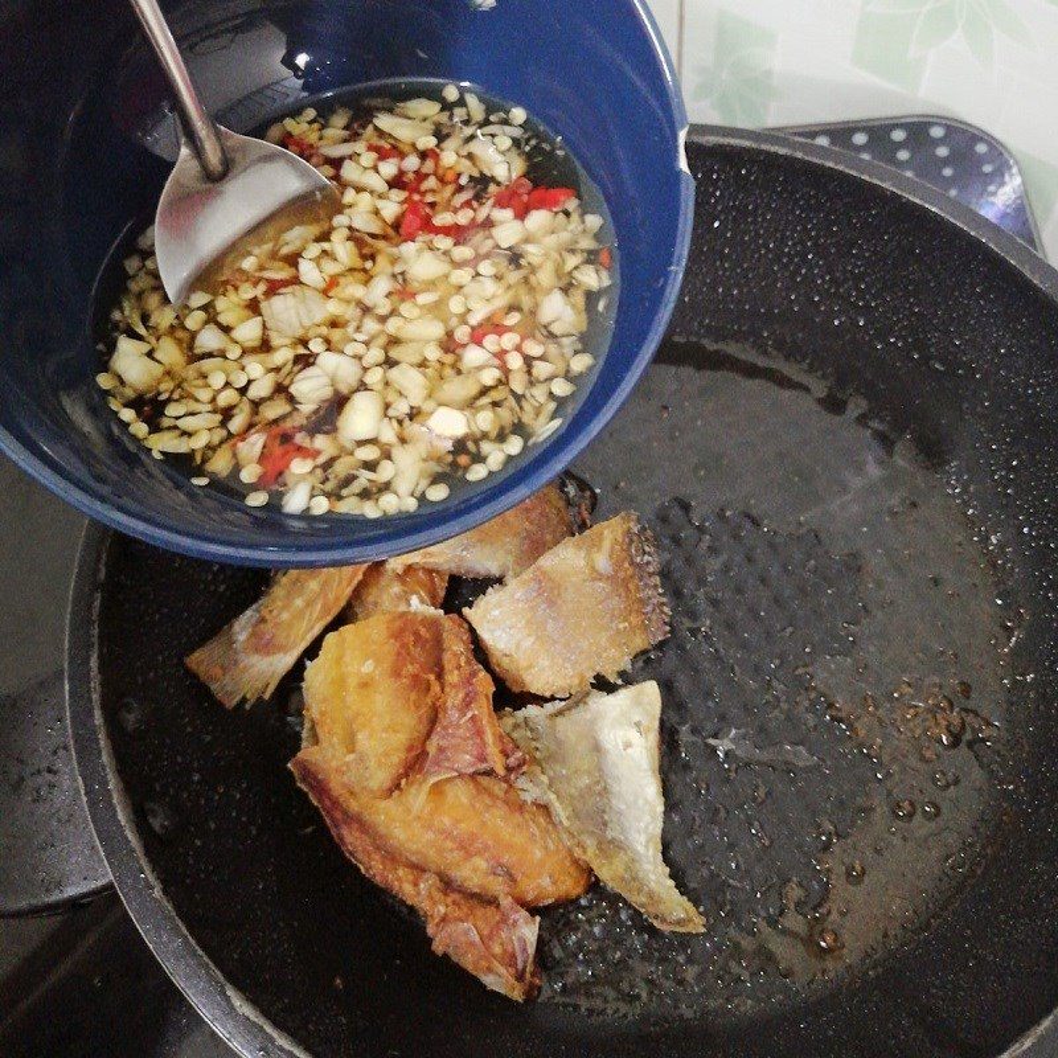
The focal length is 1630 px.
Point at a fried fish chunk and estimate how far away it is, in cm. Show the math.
Location: (439, 799)
Edges: (347, 627), (532, 992)
Size in pixels = √((532 - 347)² + (992 - 627)²) = 409 px
True size ≈ 10.5 cm
Depth = focal length · true size / size in pixels = 1630 · 10.5 / 409 = 41.8 cm
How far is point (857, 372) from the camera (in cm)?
49.1
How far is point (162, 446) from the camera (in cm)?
37.2
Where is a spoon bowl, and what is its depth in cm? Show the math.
Location: (232, 208)
Edges: (155, 253), (307, 163)
Size in pixels = √((307 - 155)² + (253 - 163)²) = 177 px
True size ≈ 4.2 cm
Depth = focal length · true size / size in pixels = 1630 · 4.2 / 177 = 38.7 cm
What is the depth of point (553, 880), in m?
0.421
